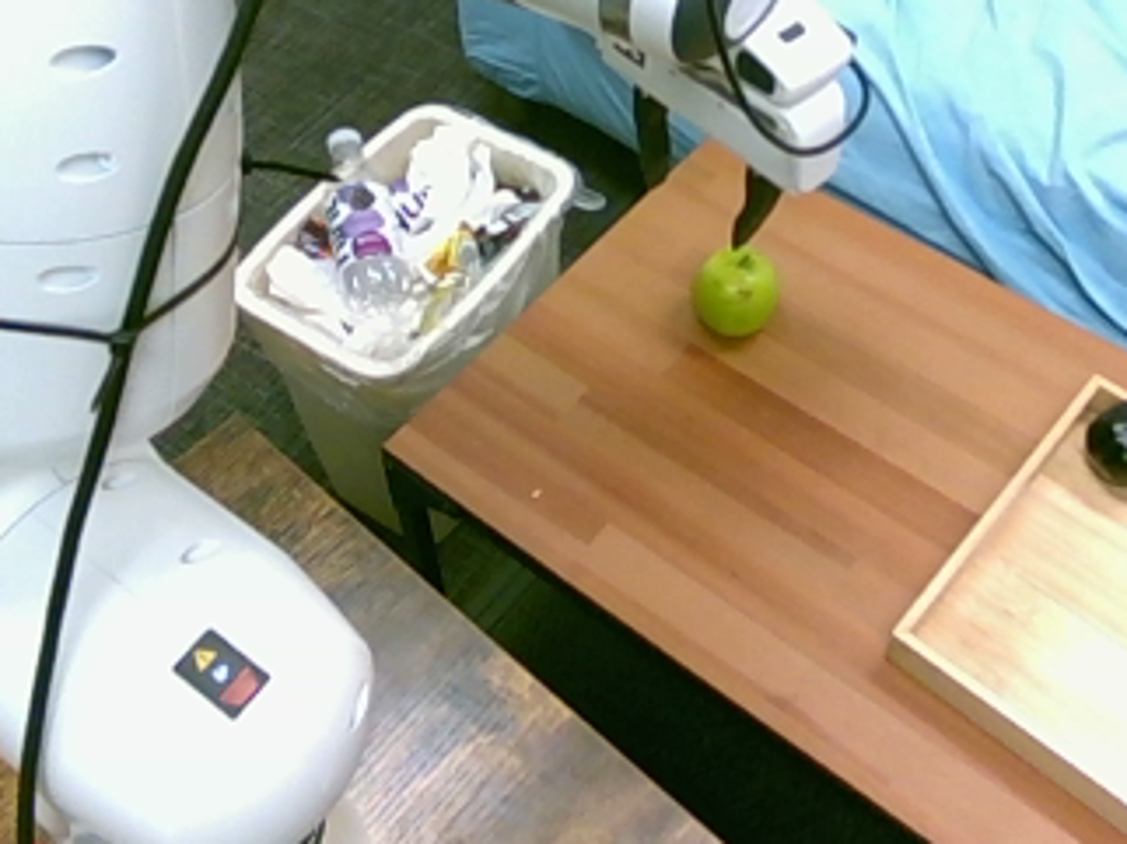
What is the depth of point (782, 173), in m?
0.919
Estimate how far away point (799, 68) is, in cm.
86.3
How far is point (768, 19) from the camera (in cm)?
87.5
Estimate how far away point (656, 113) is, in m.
1.016
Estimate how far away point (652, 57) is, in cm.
97.4
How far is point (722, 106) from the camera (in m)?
0.937
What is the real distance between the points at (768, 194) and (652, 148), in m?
0.108
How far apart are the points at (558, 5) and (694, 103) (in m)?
0.187
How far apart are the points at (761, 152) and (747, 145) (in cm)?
1.3
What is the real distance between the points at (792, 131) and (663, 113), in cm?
15.2
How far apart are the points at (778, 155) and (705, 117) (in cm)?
6.9
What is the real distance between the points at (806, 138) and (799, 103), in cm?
2.4
